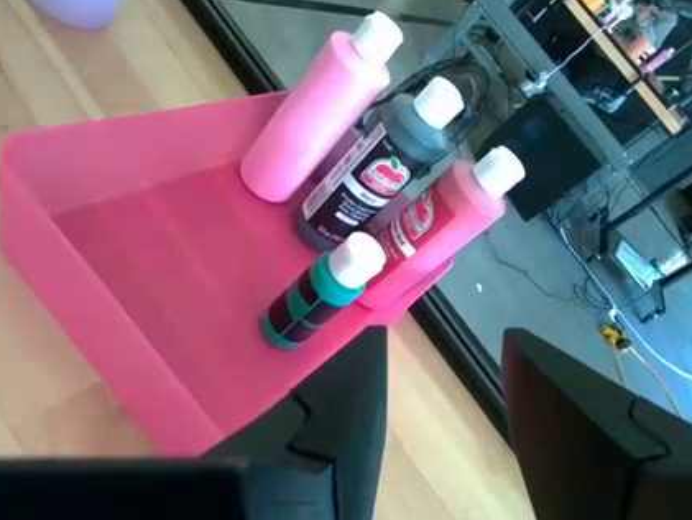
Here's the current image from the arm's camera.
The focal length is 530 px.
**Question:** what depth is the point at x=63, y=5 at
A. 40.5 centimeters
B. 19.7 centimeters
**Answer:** A

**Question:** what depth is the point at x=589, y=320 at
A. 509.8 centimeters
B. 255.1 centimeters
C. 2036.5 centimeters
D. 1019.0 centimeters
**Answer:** B

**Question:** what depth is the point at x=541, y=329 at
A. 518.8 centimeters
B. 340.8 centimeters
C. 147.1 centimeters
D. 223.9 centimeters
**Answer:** D

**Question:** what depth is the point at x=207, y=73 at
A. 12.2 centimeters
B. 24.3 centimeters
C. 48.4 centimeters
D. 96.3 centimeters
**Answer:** C

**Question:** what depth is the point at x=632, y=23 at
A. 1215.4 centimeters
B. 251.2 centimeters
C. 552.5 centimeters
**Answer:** B

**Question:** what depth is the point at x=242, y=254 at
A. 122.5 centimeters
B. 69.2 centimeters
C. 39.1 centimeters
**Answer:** C

